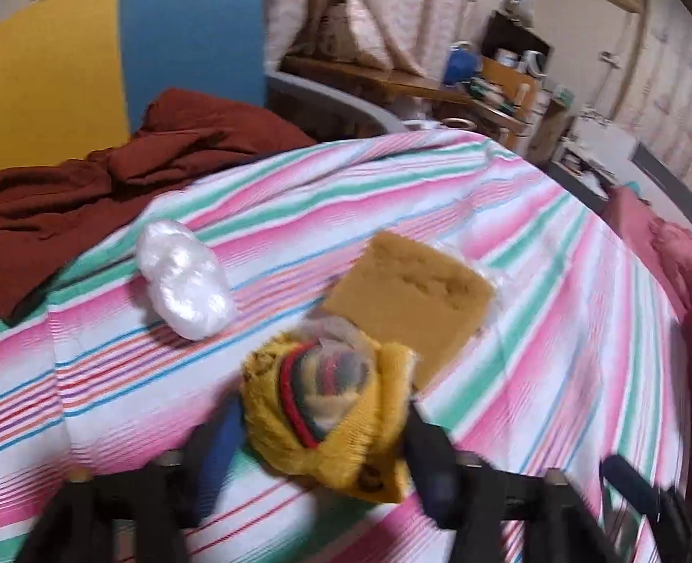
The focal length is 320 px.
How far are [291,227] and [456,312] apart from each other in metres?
0.131

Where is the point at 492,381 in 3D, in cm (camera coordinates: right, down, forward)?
(8.6, 5.5, 16.1)

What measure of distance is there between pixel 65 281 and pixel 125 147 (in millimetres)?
134

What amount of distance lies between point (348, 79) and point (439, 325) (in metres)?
0.863

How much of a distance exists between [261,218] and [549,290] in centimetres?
24.5

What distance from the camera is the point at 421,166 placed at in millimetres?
347

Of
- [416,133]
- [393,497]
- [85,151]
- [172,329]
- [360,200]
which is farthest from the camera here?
[85,151]

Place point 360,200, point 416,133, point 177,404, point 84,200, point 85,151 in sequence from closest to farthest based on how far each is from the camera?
point 177,404 < point 84,200 < point 360,200 < point 416,133 < point 85,151

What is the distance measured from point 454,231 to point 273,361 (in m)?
0.211

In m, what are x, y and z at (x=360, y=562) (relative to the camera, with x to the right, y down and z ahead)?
(0.009, 0.107, 0.086)

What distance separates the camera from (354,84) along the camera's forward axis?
0.759 metres

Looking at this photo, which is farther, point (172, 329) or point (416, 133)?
point (416, 133)

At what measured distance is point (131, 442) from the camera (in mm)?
97

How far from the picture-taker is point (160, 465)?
0.202 ft

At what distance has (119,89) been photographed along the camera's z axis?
0.462m

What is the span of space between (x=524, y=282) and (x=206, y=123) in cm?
43.1

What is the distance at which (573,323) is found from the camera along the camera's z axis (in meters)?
0.214

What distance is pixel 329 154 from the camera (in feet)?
0.935

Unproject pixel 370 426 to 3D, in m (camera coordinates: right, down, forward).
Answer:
(0.008, 0.045, 0.090)

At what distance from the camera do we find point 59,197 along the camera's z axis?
153mm

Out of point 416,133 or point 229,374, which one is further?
point 416,133

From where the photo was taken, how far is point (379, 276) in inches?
5.88

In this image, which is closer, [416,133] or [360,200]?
[360,200]
